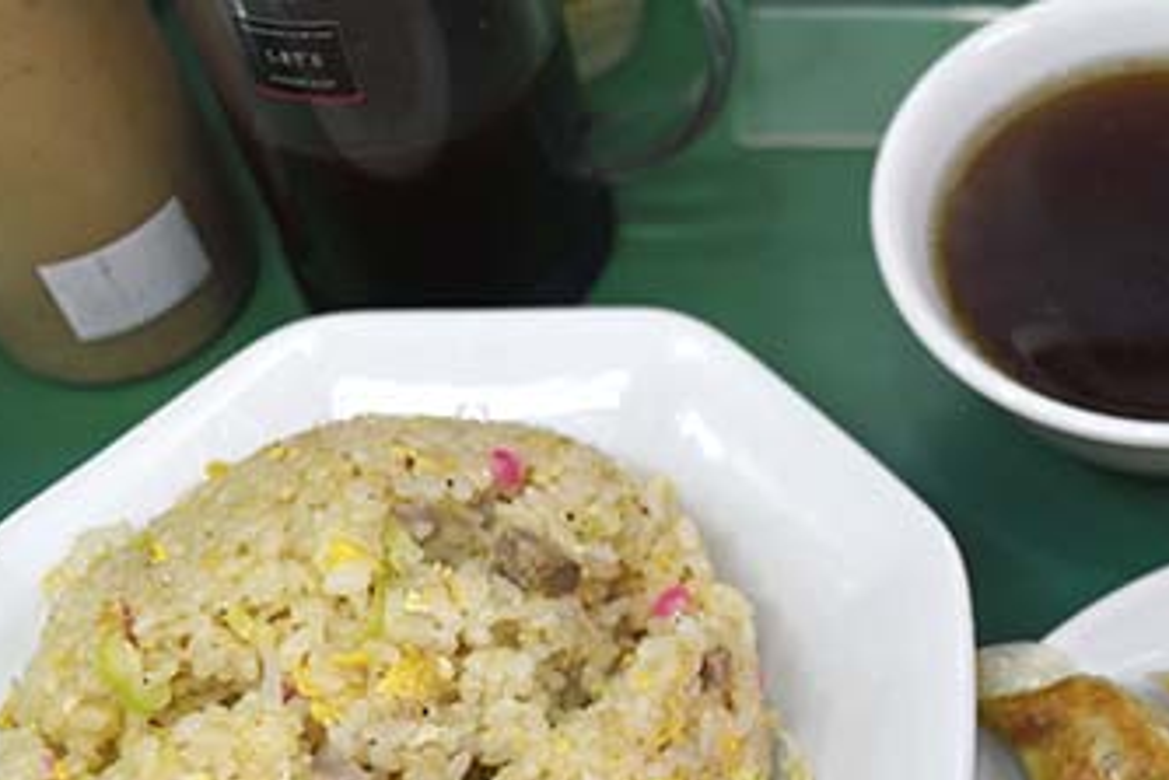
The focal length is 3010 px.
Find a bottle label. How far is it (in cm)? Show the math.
Pixel: (131, 278)
Edges: (57, 309), (201, 239)
Size in pixels = √((201 − 57)² + (309 − 239)²) = 160 px
True size ≈ 3.7 cm
Distance = focal length × true size ÷ size in pixels = 3010 × 3.7 ÷ 160 = 69.6 cm
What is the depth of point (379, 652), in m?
0.571
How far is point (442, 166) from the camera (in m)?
0.660
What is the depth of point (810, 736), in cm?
60.9
